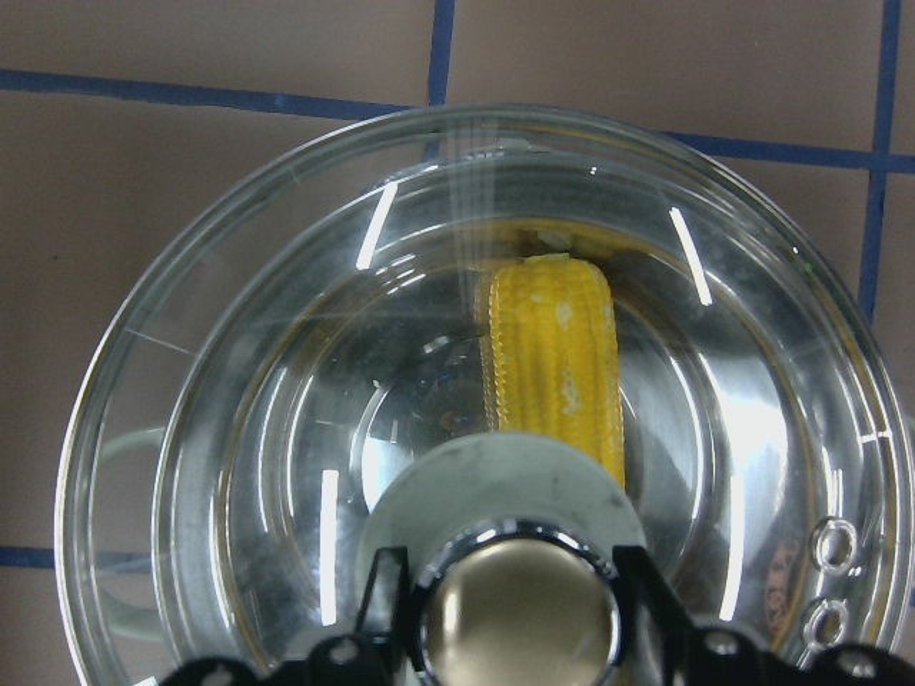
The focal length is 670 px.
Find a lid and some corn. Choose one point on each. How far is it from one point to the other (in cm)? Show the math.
Lid: pixel (296, 350), depth: about 21.6 cm
Corn: pixel (551, 365), depth: about 25.0 cm
Difference in the image plane: about 8.7 cm
Depth difference = 25.0 - 21.6 = 3.4 cm
Straight-line distance = sqrt(difference in the image plane^2 + depth difference^2) = sqrt(8.7^2 + 3.4^2) = 9.3 cm
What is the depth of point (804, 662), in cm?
21.6
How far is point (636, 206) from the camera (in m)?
0.206
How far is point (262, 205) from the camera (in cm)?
18.9
